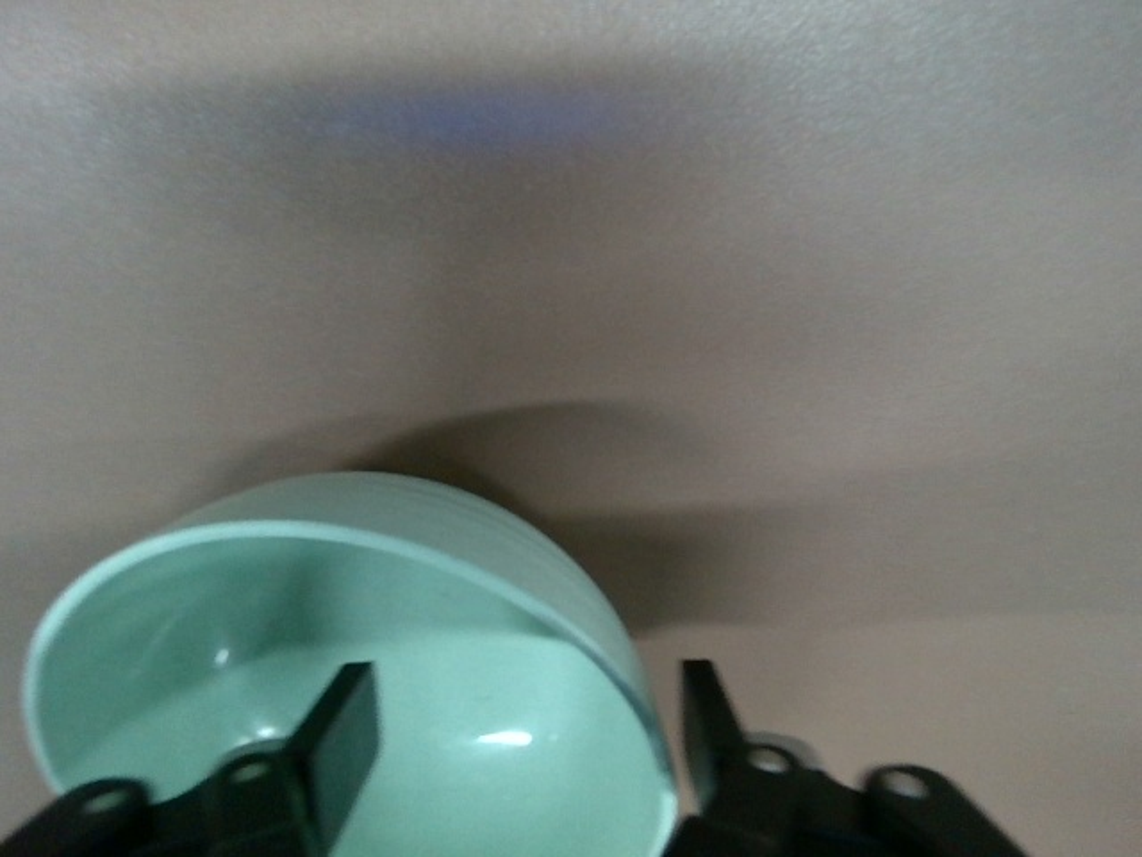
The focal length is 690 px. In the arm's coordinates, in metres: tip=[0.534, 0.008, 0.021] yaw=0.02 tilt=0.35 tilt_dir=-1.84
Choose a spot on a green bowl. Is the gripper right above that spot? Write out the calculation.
Green bowl: pixel (188, 652)
Going straight down, the gripper lands at: (541, 621)
Offset right in the picture ≈ -0.084 m
Offset up in the picture ≈ 0.004 m
Picture right, in the arm's axes = (cos(yaw), sin(yaw)) = (cos(0.02), sin(0.02)) = (1.000, 0.020)
Picture up, in the arm's axes = (-sin(yaw), cos(yaw)) = (-0.020, 1.000)
Move = offset right · picture right + offset up · picture up = -0.084 · (1.000, 0.020) + 0.004 · (-0.020, 1.000) = (-0.084, 0.002) m
Goal = tip + move = (0.534, 0.008) + (-0.084, 0.002) = (0.450, 0.010) m
Length of the move = √((-0.084)² + 0.002²) = 0.084 m
Lined up (within 0.02 m)? 0.084 ≥ 0.02, so no
